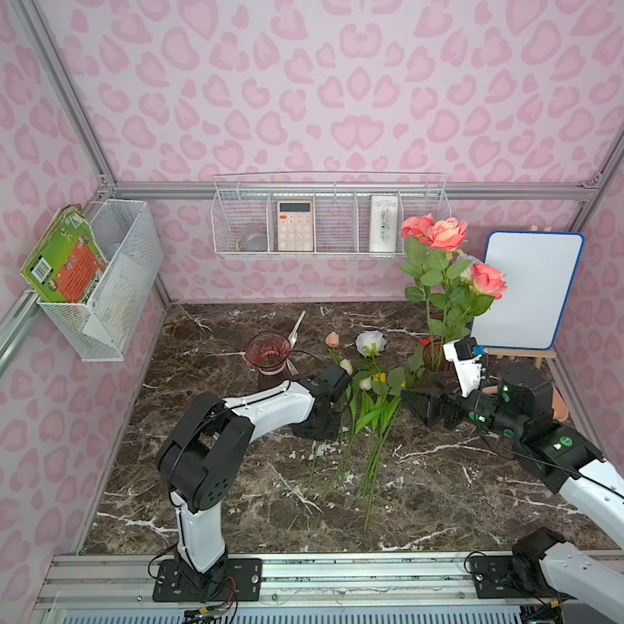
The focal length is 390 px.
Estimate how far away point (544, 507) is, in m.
0.84
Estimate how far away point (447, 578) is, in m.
0.76
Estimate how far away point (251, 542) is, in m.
0.80
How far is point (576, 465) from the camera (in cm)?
51.2
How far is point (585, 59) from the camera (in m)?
0.79
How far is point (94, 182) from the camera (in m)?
0.92
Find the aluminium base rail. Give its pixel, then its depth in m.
(424, 580), 0.760 m
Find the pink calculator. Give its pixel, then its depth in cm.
(295, 218), 95.5 cm
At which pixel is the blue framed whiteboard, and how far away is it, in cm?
(539, 269), 90.3 cm
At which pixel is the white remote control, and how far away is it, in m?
(384, 216), 0.938 m
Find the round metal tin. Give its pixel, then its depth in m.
(252, 242), 0.950 m
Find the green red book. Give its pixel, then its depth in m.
(64, 262), 0.727 m
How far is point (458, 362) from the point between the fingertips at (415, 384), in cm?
11.2
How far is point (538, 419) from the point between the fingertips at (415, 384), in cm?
22.2
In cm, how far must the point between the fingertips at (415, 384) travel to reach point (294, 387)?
22.9
